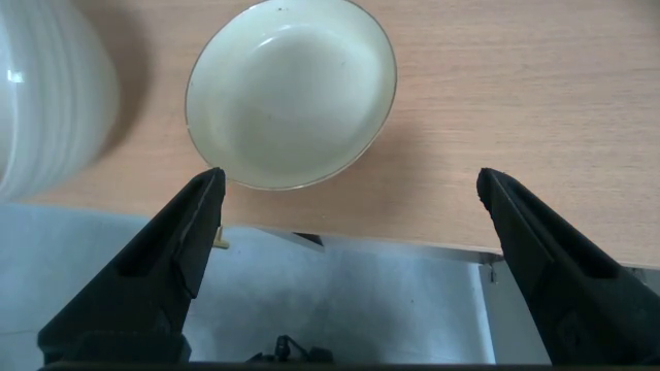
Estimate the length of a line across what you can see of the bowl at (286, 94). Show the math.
Real size: about 15.3 cm
Endpoints: (187, 94), (394, 94)
Size in pixels = 394 - 187 = 207 px
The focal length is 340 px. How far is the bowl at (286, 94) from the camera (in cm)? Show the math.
Distance = focal length * real size / size in pixels = 340 * 15.3 / 207 = 25.1 cm
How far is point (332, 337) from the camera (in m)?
0.93
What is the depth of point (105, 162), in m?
0.28
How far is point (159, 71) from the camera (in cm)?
30.7
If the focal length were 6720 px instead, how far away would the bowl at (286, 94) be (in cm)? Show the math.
Distance = focal length * real size / size in pixels = 6720 * 15.3 / 207 = 496.7 cm
